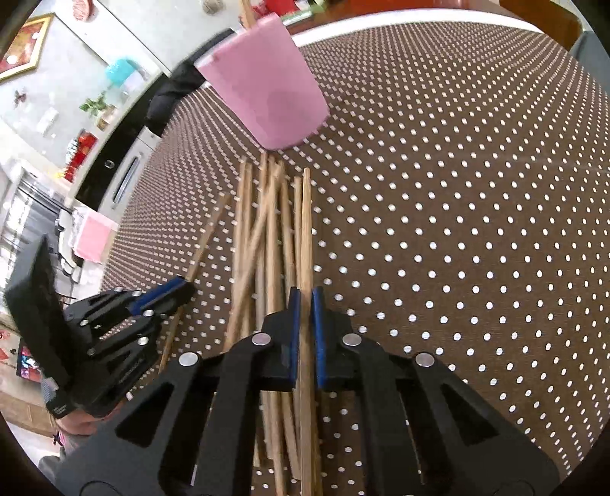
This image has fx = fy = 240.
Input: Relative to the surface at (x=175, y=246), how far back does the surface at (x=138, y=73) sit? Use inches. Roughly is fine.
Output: about 25 inches
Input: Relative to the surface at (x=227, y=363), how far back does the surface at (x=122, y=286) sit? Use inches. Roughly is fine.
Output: about 8 inches
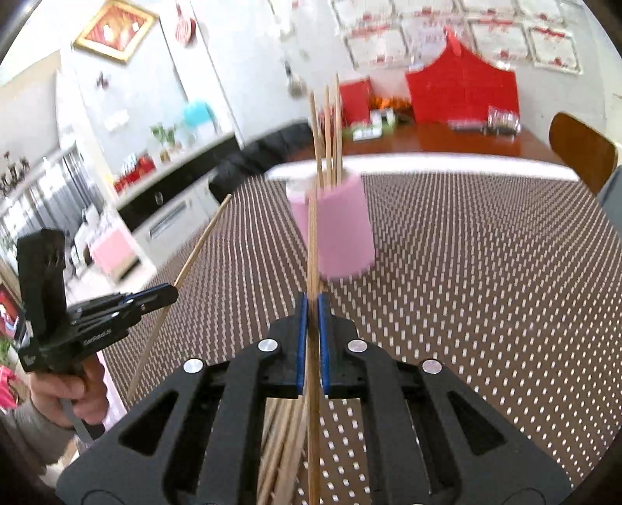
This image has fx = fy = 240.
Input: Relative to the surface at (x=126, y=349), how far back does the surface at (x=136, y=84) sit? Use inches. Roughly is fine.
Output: about 27 inches
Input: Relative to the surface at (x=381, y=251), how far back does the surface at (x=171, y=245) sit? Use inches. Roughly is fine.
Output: about 31 inches
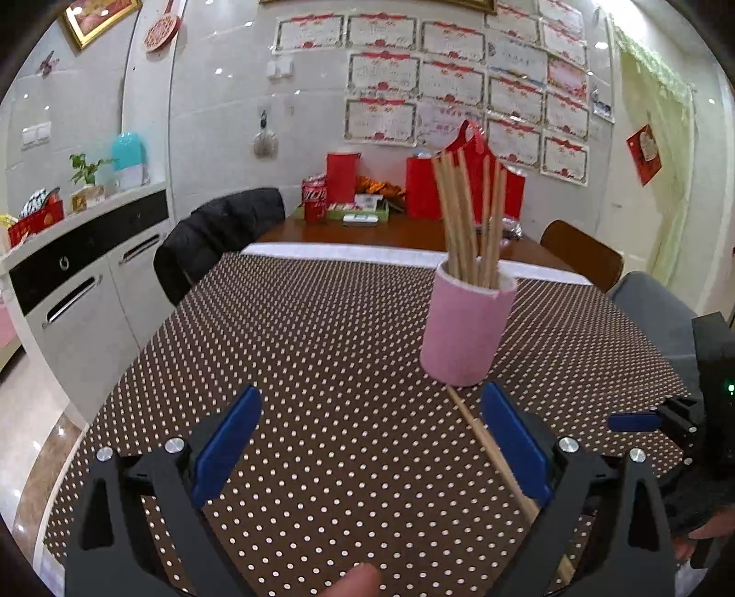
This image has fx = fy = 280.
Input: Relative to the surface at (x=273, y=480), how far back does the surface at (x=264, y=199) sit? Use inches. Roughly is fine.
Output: about 23 inches
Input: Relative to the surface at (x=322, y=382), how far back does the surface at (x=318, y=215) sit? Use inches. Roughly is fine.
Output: about 19 inches
